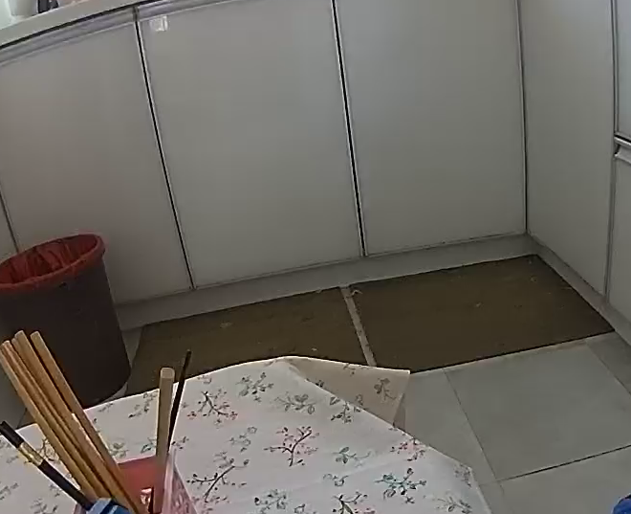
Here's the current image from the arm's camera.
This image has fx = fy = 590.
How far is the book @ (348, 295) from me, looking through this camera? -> not in the image
closer one? the grey floor tiles @ (576, 416) / the point at (603, 351) -> the grey floor tiles @ (576, 416)
